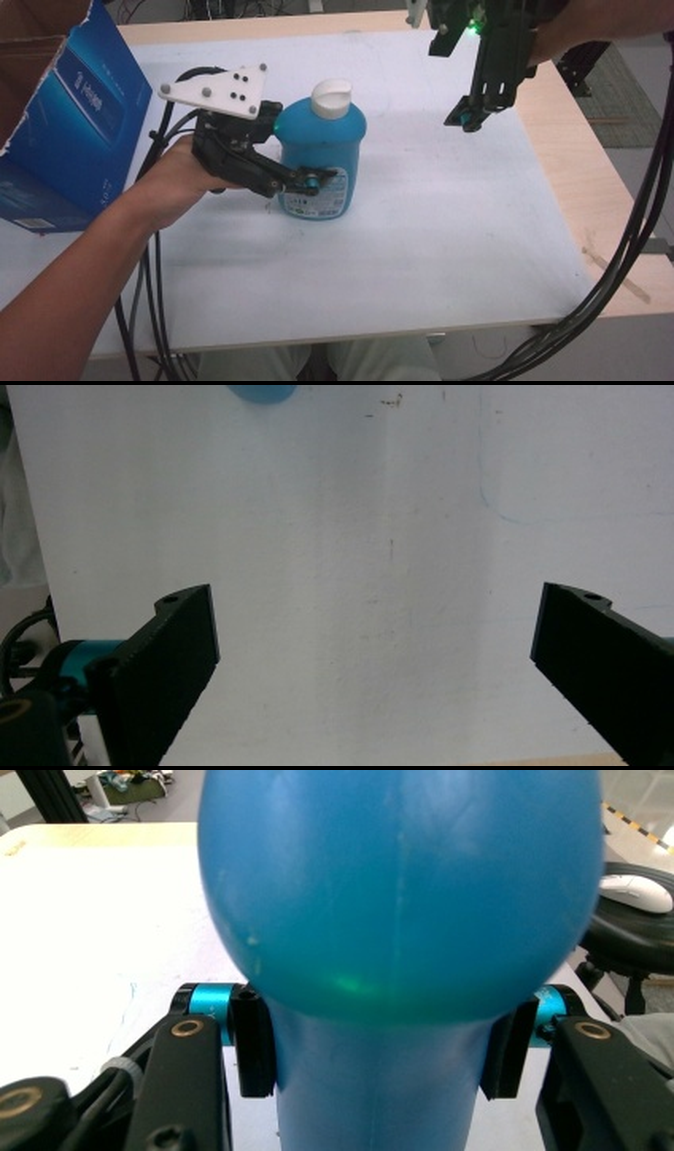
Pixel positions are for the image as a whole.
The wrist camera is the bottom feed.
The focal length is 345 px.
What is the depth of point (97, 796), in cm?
199.3
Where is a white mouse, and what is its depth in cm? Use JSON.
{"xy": [634, 893], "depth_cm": 56.5}
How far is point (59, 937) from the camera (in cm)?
26.6
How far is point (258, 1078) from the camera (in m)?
0.088
